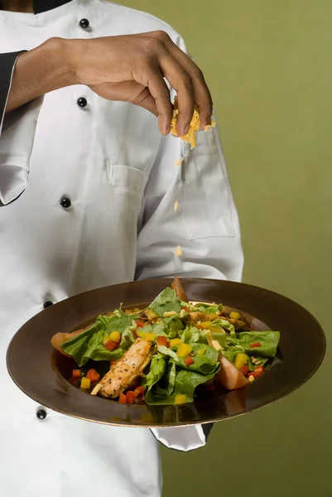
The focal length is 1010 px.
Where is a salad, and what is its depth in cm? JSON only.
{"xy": [167, 350], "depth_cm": 98.7}
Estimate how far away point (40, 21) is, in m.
1.184
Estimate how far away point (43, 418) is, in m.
1.151
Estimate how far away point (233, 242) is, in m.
1.313
